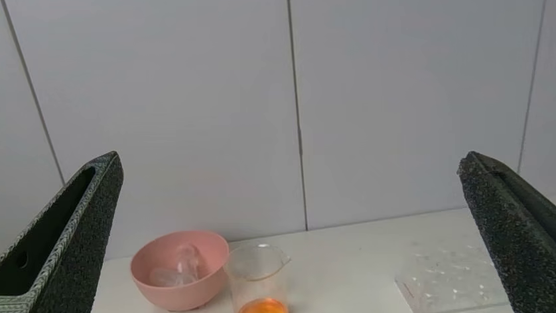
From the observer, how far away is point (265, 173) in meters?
0.740

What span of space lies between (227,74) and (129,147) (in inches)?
7.85

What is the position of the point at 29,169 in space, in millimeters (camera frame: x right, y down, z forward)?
(-406, 20, 675)

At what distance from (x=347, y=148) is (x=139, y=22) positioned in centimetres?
38.7

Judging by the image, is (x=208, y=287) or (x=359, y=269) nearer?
(x=208, y=287)

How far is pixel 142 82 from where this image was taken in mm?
650

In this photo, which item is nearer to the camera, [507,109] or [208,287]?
[208,287]

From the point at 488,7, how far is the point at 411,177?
11.63 inches

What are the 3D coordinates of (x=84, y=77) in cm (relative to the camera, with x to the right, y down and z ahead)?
(-29.2, -11.9, 63.6)

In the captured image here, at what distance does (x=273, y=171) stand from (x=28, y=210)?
42.2 cm

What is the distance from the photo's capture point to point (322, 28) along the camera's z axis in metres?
0.656

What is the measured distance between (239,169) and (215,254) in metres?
0.150

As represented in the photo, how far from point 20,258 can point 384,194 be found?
75.0cm

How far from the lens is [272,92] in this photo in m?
0.685

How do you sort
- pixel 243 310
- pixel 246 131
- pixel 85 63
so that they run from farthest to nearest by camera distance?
pixel 246 131 > pixel 85 63 > pixel 243 310

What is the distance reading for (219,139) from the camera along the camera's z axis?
70.5 centimetres

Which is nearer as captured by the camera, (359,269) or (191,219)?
(359,269)

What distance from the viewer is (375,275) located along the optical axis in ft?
2.126

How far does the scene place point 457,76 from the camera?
71.5 cm

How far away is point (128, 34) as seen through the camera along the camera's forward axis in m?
0.622

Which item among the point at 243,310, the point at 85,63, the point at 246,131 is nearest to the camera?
the point at 243,310

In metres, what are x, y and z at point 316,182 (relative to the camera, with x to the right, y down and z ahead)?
(0.067, 0.046, 0.760)

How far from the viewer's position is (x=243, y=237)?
787 mm
